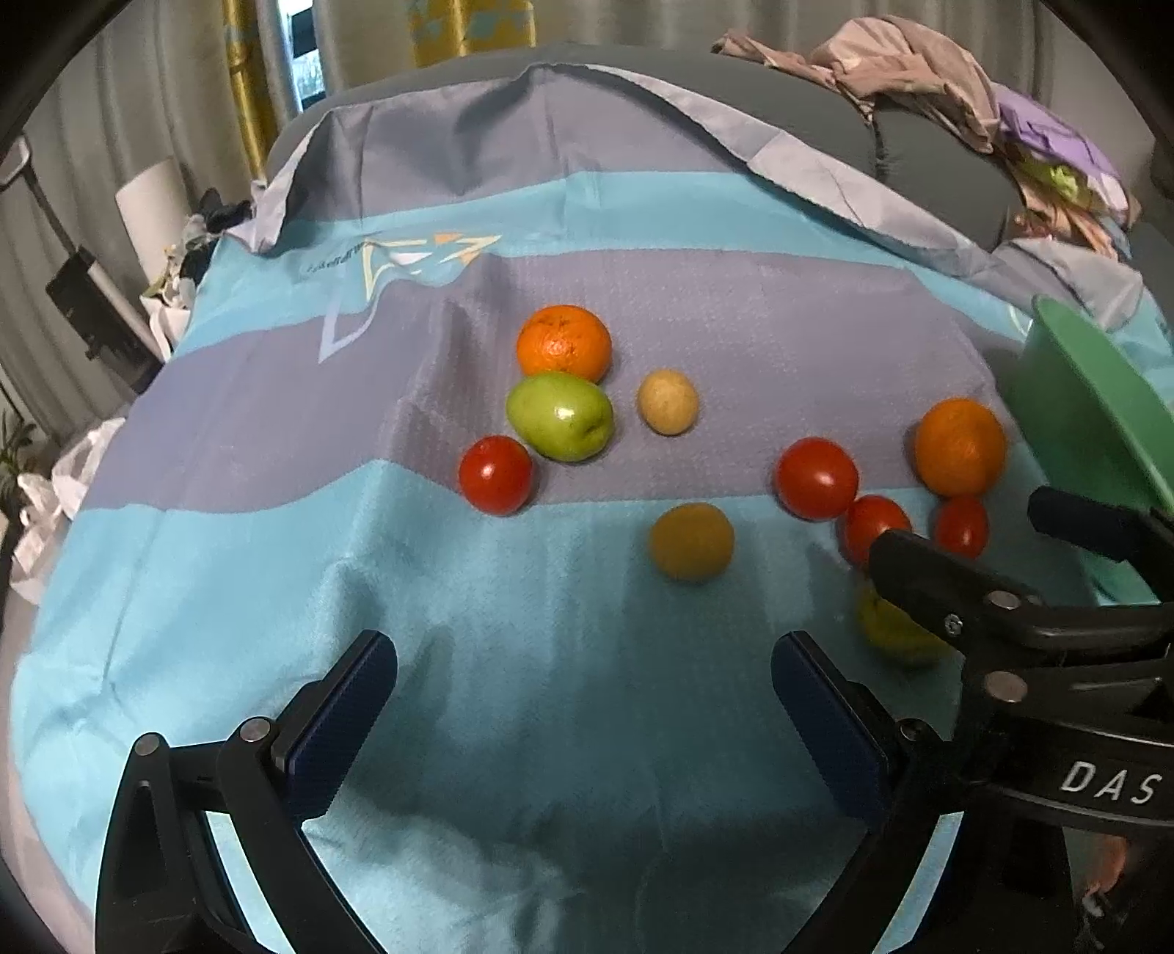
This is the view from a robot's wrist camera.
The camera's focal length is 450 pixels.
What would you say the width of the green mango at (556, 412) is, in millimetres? 41 mm.
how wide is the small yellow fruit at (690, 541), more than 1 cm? Yes.
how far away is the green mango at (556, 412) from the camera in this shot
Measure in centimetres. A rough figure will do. 16 cm.
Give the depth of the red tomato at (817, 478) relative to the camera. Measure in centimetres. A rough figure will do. 14 cm.
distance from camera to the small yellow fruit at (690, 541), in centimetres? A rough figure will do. 13 cm.
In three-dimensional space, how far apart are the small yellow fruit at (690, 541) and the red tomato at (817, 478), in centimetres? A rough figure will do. 5 cm.
